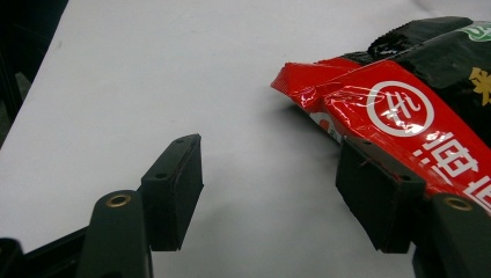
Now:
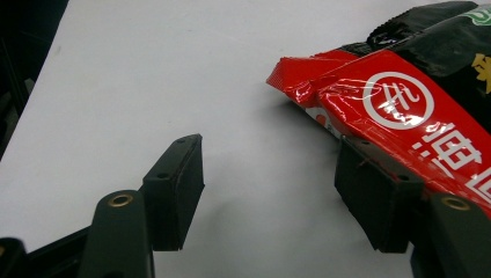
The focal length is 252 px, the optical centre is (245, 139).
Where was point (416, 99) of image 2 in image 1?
[417, 108]
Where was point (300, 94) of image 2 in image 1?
[305, 99]
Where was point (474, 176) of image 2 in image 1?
[471, 184]
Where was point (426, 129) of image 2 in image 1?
[427, 137]
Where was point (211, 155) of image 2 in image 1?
[214, 156]
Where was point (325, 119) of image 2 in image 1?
[329, 125]
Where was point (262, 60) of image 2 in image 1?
[265, 65]
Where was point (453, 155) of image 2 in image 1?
[451, 163]
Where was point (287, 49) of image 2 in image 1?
[290, 54]
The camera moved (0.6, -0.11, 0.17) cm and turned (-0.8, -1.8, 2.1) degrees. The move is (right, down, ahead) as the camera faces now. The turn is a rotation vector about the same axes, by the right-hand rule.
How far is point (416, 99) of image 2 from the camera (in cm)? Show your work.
Same point in image 1: (417, 108)
Lens distortion: small
With the camera's turn undone = (417, 108) rotated by (0.8, 1.8, -2.1) degrees = (428, 97)
Shift in x = 428 − 416 = 12 px
Pixels from centre = 428 − 245 = 183 px
Depth = (focal length × move right − pixels from centre × move ahead) ÷ shift = (252 × 0.6 − 183 × 0.17) ÷ 12 = (151.2 − 31.11) ÷ 12 = 120.09 ÷ 12 = 10.0 cm
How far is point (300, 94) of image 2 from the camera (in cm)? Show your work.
Same point in image 1: (305, 99)
Lens distortion: small
With the camera's turn undone = (305, 99) rotated by (0.8, 1.8, -2.1) degrees = (312, 93)
Shift in x = 312 − 300 = 12 px
Pixels from centre = 312 − 245 = 67 px
Depth = (focal length × move right − pixels from centre × move ahead) ÷ shift = (252 × 0.6 − 67 × 0.17) ÷ 12 = (151.2 − 11.39) ÷ 12 = 139.81 ÷ 12 = 11.7 cm
